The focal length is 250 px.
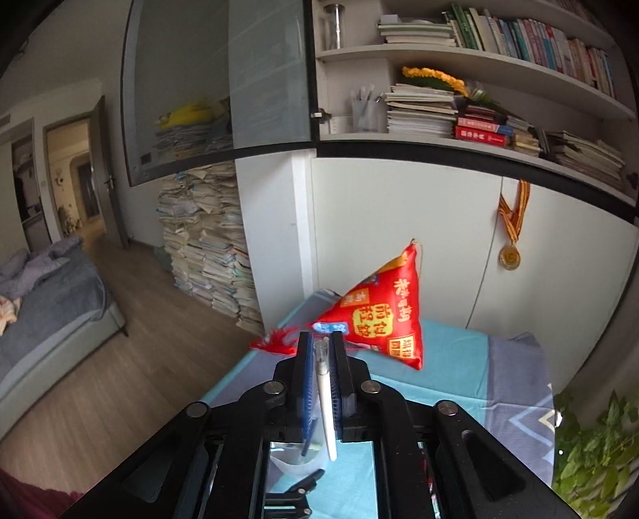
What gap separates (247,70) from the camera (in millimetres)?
447

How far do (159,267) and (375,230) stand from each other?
201.9 centimetres

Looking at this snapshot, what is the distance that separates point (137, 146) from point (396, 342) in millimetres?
525

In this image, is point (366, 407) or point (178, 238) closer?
point (366, 407)

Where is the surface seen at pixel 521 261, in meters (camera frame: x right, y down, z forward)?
(0.528, -0.003, 0.499)

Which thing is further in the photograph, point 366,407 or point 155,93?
point 155,93

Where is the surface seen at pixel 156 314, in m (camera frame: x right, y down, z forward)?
(-1.062, 0.342, 1.346)

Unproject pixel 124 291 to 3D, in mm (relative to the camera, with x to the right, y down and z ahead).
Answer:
(-1619, 237, 1597)

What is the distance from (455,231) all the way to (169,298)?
1702 mm

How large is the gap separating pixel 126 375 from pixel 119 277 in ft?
4.534

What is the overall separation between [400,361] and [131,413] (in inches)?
44.61

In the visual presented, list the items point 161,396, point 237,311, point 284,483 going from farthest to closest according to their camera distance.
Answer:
point 237,311, point 161,396, point 284,483

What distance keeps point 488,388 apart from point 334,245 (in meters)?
0.584

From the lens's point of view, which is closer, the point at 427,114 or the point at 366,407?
the point at 366,407

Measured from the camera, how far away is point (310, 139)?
0.654 metres

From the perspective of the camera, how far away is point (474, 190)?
1.656 ft

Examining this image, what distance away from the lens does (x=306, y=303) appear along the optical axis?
1.888 ft

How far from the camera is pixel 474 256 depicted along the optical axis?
569mm

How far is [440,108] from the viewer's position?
50.5 cm

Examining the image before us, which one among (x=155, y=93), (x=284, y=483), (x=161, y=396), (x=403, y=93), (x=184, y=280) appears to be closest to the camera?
(x=284, y=483)

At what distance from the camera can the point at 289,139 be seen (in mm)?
587

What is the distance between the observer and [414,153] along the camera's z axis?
0.558 metres

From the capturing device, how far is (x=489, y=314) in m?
0.600
